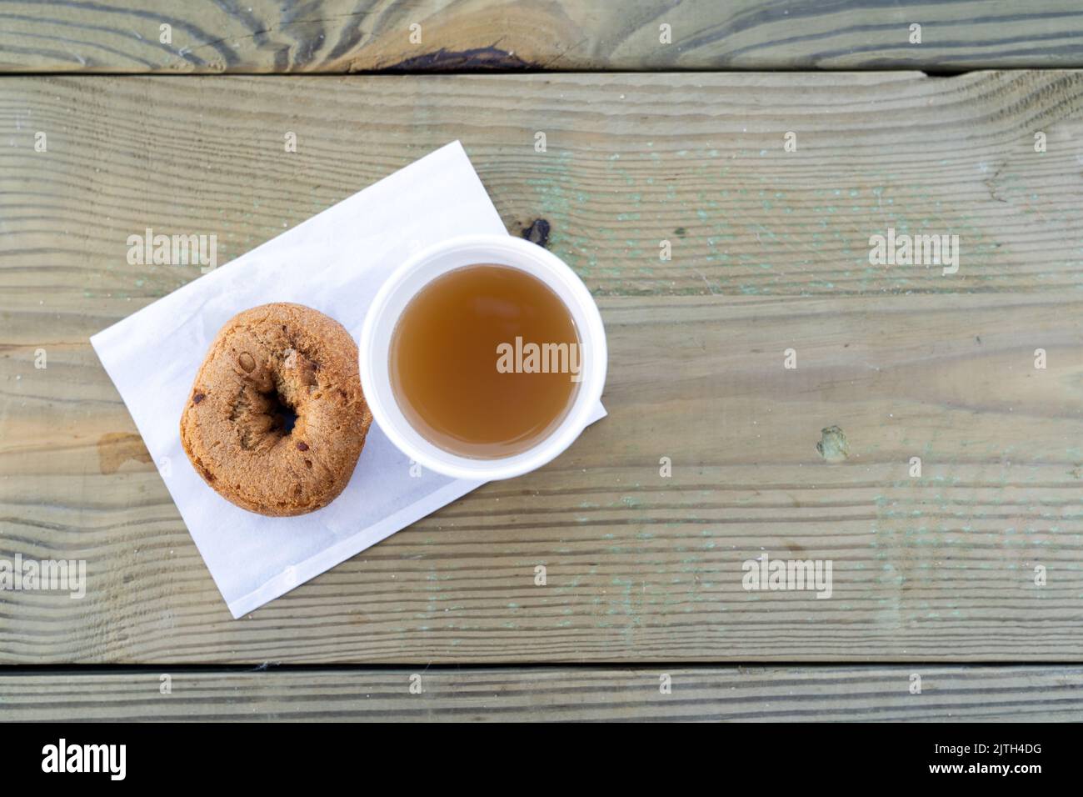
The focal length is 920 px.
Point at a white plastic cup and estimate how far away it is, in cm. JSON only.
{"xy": [430, 273], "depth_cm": 31.5}
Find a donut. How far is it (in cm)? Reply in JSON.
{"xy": [276, 411], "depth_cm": 35.8}
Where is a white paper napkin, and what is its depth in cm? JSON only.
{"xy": [341, 293], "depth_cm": 37.0}
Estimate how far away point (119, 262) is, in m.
0.38
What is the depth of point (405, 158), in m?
0.38
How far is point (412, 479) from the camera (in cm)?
37.0
